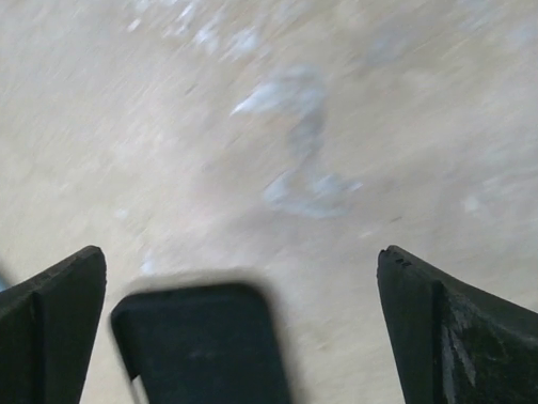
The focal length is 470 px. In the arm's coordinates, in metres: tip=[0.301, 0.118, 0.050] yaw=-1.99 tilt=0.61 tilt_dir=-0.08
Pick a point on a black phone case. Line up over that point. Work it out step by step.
Black phone case: pixel (195, 335)
Spot straight below the gripper: (266, 213)
Offset right in the image ~ -0.030 m
Offset up in the image ~ -0.060 m
Image right, in the arm's axes = (cos(yaw), sin(yaw)) = (cos(-1.99), sin(-1.99)) = (-0.407, -0.913)
Image up, in the arm's axes = (-sin(yaw), cos(yaw)) = (0.913, -0.407)
Move = offset right * image right + offset up * image up = -0.030 * (-0.407, -0.913) + (-0.060) * (0.913, -0.407) = (-0.043, 0.052) m
Target = tip + move = (0.301, 0.118) + (-0.043, 0.052) = (0.258, 0.170) m
Distance to move = sqrt((-0.043)**2 + 0.052**2) = 0.067 m
Already lined up (within 0.02 m)? 0.067 >= 0.02, so no
